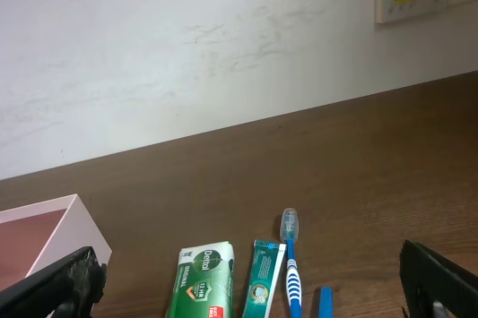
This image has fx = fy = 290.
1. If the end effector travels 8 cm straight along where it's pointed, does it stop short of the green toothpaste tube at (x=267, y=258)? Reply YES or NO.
YES
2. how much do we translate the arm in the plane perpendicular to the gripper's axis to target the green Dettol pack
You'd go 3.1 cm left and 14.0 cm down.
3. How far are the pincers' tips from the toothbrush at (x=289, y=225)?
Close to 22.7 cm.
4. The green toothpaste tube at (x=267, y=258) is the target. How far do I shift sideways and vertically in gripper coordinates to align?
The gripper should go 2.9 cm right and 14.3 cm down.
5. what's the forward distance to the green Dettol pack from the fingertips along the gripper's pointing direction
Around 9.8 cm to go.
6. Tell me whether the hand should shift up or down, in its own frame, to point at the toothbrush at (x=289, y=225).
In the tool frame, pointing straight at the toothbrush at (x=289, y=225) requires the gripper to move down.
